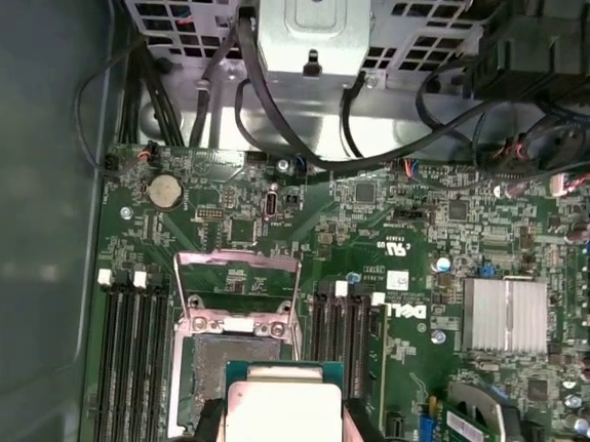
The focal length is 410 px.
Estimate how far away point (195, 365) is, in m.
0.242
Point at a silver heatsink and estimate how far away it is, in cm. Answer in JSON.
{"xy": [504, 310], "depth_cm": 23.7}
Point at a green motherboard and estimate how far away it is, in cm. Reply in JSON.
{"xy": [392, 253], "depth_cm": 24.9}
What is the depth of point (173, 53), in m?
0.263
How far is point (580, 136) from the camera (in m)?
0.244
